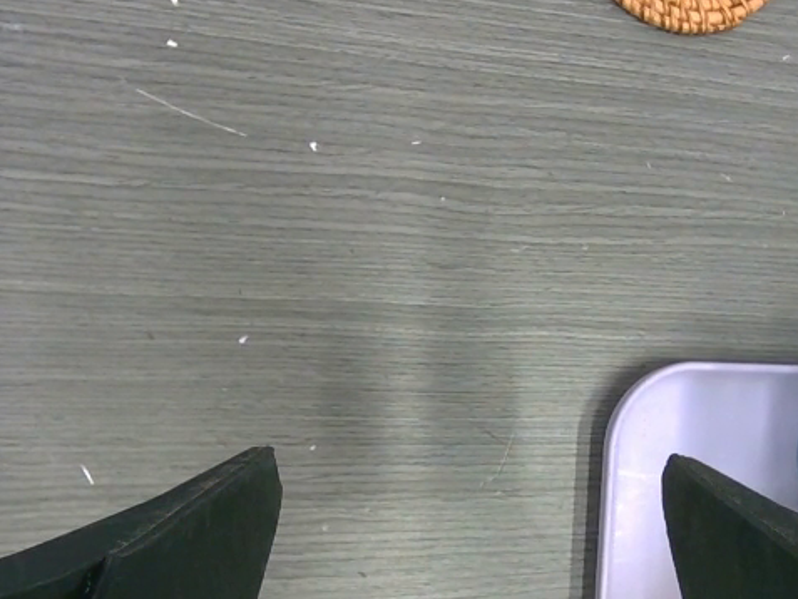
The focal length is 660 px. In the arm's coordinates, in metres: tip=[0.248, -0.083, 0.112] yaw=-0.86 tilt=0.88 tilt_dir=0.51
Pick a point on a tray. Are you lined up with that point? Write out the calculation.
Tray: at (736, 417)
Spot straight below the gripper: (410, 429)
Error right in the picture ≈ 0.135 m
Error up in the picture ≈ 0.004 m
Picture right, in the arm's axes = (cos(yaw), sin(yaw)) = (cos(-0.86), sin(-0.86)) = (0.652, -0.758)
Picture up, in the arm's axes = (-sin(yaw), cos(yaw)) = (0.758, 0.652)
Move = error right · picture right + error up · picture up = 0.135 · (0.652, -0.758) + 0.004 · (0.758, 0.652) = (0.091, -0.100) m
Target = tip + move = (0.248, -0.083) + (0.091, -0.100) = (0.339, -0.183) m
Distance to move = √(0.091² + (-0.100)²) = 0.135 m
Lined up (within 0.02 m)? 0.135 ≥ 0.02, so no
